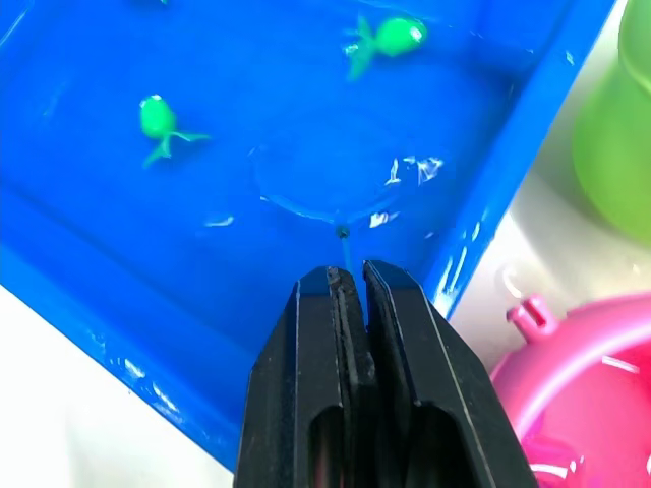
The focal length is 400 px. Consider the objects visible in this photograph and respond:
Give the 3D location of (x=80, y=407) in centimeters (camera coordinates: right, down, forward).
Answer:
(-11.6, 7.9, 18.7)

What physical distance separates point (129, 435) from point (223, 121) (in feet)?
0.500

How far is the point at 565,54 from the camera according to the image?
126mm

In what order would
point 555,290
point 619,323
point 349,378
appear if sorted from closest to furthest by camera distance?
1. point 349,378
2. point 619,323
3. point 555,290

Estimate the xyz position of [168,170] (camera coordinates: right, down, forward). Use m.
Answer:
(-0.077, -0.034, 0.194)

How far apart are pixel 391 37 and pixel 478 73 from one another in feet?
0.140

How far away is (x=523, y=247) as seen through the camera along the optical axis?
0.178 metres

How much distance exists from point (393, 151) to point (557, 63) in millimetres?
72

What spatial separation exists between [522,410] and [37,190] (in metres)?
0.233

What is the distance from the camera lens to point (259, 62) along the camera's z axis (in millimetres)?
199

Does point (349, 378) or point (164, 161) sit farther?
point (164, 161)

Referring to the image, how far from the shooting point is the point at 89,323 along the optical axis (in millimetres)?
122

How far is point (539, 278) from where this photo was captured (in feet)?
0.576

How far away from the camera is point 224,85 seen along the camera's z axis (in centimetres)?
20.0

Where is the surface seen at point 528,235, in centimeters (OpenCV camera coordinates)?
(9.1, -0.3, 17.8)

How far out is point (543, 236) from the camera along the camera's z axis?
17.8cm

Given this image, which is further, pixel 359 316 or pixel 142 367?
pixel 142 367

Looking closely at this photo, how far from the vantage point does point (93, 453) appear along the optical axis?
7.16 inches

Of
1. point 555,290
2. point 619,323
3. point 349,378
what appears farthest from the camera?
point 555,290

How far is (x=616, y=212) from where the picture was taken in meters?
0.160

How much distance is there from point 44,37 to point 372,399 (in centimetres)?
27.6

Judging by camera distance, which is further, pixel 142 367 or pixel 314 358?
pixel 142 367

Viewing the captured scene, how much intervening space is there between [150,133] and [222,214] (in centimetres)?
6.1
